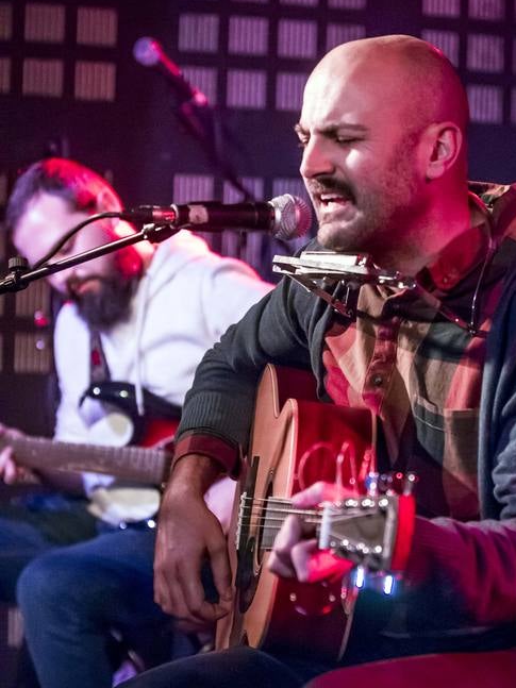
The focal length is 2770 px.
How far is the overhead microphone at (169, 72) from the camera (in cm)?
433.3
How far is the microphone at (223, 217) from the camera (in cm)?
325.5
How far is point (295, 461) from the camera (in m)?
3.210
